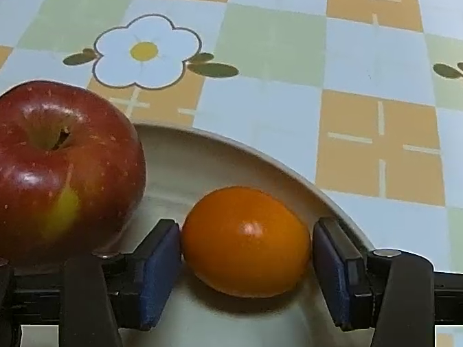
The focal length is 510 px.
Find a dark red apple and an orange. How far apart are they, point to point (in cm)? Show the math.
Dark red apple: at (44, 180), depth: about 13.4 cm
Orange: at (243, 242), depth: about 13.7 cm
Difference in the image plane: about 5.8 cm
Depth difference = 13.7 - 13.4 = 0.3 cm
Straight-line distance = sqrt(difference in the image plane^2 + depth difference^2) = sqrt(5.8^2 + 0.3^2) = 5.8 cm
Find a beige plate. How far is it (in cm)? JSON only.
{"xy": [205, 328], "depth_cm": 16.0}
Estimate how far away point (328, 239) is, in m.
0.126
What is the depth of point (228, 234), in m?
0.139
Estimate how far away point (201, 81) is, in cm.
24.4
